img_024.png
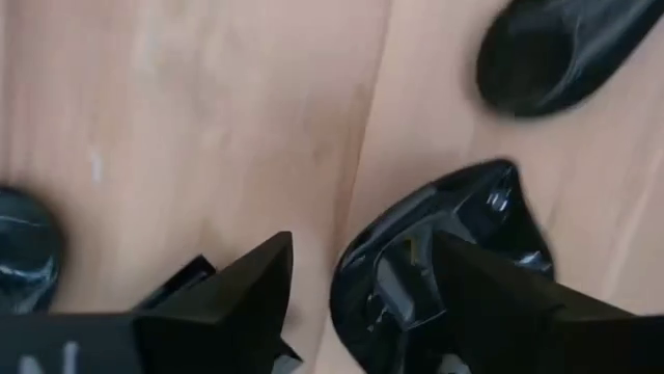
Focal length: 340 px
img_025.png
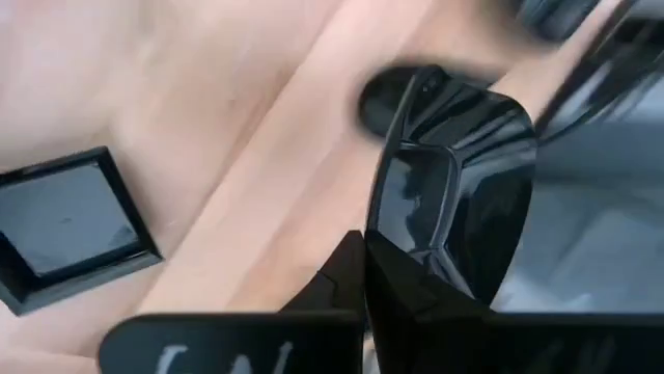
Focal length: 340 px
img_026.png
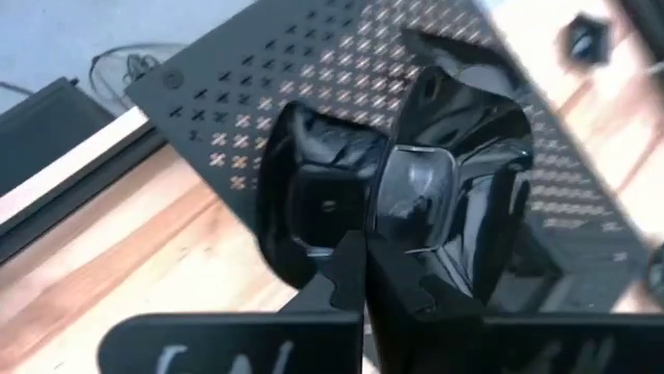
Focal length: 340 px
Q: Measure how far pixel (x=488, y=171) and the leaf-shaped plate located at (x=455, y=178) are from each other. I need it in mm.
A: 22 mm
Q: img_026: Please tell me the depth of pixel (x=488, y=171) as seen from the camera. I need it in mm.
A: 179 mm
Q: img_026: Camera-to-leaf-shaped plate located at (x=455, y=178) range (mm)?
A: 171 mm
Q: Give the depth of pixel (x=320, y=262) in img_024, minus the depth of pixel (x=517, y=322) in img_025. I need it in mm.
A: 115 mm
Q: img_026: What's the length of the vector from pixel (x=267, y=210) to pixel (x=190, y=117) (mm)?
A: 63 mm
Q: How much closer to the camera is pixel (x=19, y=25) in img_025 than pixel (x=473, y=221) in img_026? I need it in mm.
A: 49 mm
